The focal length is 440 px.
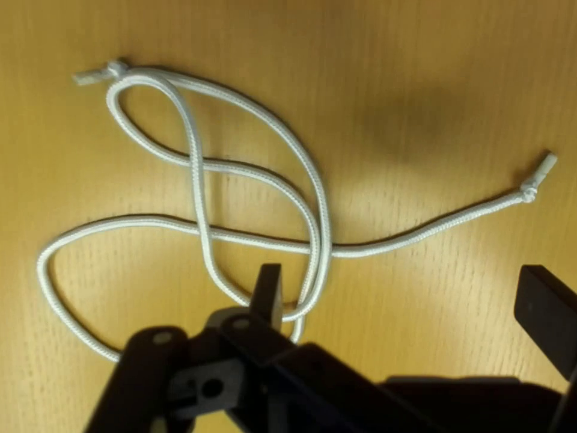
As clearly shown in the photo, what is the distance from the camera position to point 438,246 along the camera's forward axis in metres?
0.274

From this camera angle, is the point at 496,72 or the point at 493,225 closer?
the point at 496,72

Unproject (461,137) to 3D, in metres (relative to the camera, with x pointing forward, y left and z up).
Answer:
(0.254, -0.102, 0.047)

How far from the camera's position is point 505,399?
8.8cm

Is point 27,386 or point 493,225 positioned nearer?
point 493,225

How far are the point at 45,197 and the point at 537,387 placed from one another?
28.2 cm

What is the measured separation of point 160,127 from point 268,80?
6.9cm

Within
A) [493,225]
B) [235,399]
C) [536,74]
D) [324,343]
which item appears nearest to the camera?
[235,399]

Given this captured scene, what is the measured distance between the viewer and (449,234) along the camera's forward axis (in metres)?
0.271

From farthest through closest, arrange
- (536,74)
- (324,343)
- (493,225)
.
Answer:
(324,343) → (493,225) → (536,74)

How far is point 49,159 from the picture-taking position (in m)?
0.274

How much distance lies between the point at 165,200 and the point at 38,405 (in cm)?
18.6

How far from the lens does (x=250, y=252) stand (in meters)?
0.284

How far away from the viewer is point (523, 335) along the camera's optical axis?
0.288 metres

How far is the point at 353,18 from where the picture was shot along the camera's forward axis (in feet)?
0.791

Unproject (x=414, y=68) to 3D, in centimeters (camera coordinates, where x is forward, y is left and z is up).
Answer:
(24.6, -7.1, 8.4)

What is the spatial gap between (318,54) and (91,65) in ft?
0.420

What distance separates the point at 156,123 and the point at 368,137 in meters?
0.124

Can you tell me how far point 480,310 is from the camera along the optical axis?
285 millimetres

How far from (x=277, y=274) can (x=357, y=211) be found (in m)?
0.136

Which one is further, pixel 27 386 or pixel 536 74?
pixel 27 386

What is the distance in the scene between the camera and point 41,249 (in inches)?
11.51

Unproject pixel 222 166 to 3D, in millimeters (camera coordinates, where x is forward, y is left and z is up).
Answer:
(266, 39, 30)
